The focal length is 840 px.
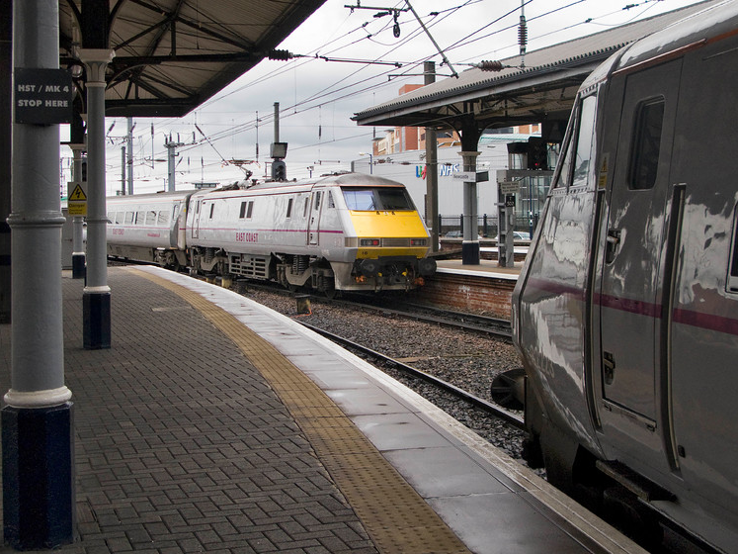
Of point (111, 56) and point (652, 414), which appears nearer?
point (652, 414)

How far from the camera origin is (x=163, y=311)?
15.4 m

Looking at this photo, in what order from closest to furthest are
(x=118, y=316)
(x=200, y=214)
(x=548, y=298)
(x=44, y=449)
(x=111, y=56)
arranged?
(x=44, y=449), (x=548, y=298), (x=111, y=56), (x=118, y=316), (x=200, y=214)

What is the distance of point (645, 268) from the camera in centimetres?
395

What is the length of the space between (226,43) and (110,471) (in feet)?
36.1

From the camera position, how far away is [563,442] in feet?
17.6

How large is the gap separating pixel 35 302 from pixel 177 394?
3.99 m

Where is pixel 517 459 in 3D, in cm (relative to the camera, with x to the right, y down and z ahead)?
(135, 166, 767)

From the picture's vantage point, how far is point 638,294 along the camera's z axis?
3.99 meters

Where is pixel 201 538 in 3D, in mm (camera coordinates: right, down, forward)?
(-901, 1402, 4522)

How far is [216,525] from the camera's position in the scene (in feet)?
15.5

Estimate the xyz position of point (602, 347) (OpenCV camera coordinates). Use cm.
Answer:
(121, 37, 437)

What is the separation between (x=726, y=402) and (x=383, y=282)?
16.2m

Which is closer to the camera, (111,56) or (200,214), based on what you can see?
(111,56)

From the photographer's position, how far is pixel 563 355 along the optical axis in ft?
16.0

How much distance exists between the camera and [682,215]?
146 inches

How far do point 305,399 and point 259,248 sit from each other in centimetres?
1540

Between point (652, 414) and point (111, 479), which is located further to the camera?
point (111, 479)

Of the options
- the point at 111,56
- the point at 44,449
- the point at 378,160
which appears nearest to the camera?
the point at 44,449

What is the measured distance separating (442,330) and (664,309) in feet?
39.4

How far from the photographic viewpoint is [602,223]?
453 centimetres

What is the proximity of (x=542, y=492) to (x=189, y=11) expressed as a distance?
11625 millimetres

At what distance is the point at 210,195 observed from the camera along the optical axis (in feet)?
89.6
